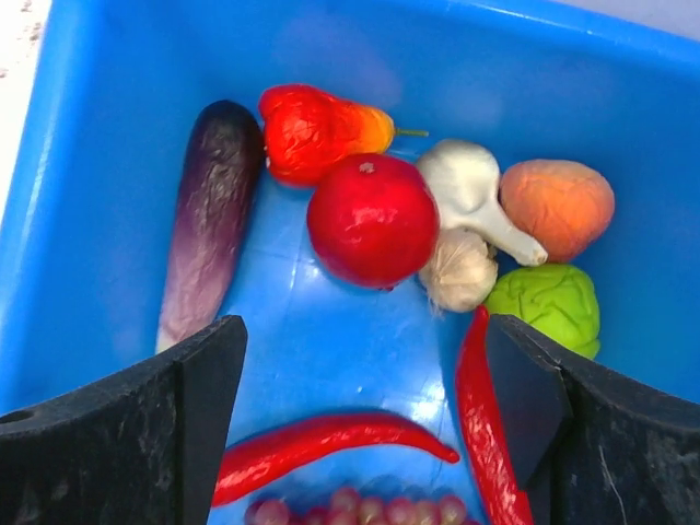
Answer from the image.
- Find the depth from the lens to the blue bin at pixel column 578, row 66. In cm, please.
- Depth: 20.8cm.
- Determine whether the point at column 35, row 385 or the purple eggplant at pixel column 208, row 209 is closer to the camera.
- the point at column 35, row 385
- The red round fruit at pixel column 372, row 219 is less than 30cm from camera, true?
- Yes.
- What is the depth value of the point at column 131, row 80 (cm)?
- That's 21.4cm.
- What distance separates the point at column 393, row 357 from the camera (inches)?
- 11.9in or so.
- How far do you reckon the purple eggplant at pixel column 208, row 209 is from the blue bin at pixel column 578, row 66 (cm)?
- The distance is about 19.8cm.
